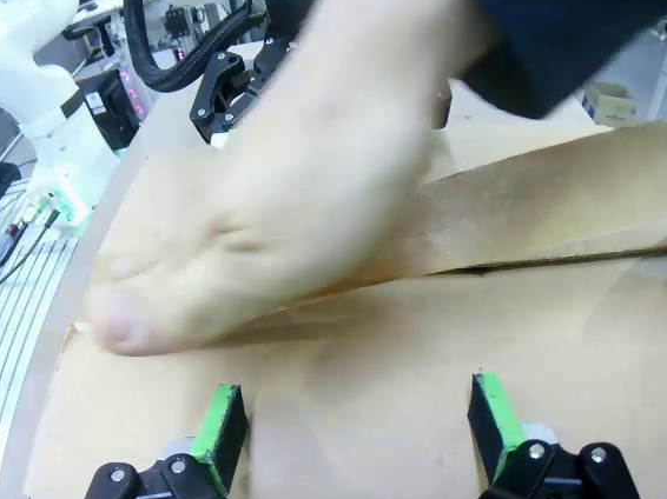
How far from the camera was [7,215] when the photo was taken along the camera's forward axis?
27.53 inches

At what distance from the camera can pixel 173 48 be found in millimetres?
1934

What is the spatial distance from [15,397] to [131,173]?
341mm

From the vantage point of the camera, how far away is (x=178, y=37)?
6.055 ft

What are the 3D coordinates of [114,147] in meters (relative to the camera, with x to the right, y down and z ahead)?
(-1.098, -0.520, 1.924)

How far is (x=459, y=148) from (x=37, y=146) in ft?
1.99

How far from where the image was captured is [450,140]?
42.4cm

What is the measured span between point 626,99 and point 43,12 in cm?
230.8

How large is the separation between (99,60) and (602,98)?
2.76 m

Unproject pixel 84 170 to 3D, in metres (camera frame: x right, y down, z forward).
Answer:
(-0.401, -0.131, 0.603)

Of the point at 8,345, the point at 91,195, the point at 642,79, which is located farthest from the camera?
the point at 642,79

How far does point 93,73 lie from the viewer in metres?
1.89

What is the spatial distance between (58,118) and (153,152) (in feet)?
0.68

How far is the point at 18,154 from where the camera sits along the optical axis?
2.40 m

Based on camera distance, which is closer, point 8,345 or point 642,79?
point 8,345

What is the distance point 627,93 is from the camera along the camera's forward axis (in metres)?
1.77

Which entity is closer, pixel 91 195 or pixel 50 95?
pixel 50 95

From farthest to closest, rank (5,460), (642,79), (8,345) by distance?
(642,79) → (8,345) → (5,460)

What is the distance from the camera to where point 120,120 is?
1.87 meters

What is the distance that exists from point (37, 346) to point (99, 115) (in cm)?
184.3

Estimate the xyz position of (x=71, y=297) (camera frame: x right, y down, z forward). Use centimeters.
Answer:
(-24.7, 4.2, 34.9)

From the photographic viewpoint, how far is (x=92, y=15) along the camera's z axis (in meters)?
1.82
